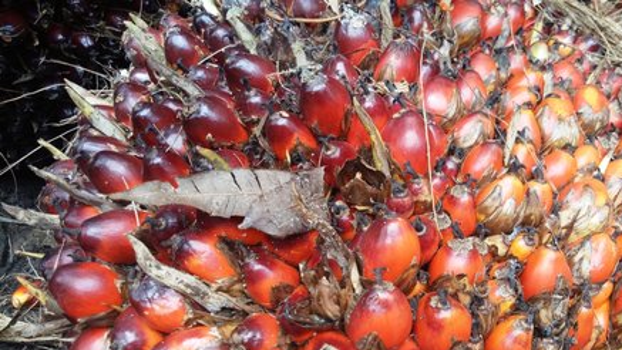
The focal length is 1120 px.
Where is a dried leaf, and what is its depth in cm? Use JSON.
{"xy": [241, 197], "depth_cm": 50.6}
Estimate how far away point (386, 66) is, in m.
0.594
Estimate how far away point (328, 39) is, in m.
0.630
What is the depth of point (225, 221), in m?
0.516
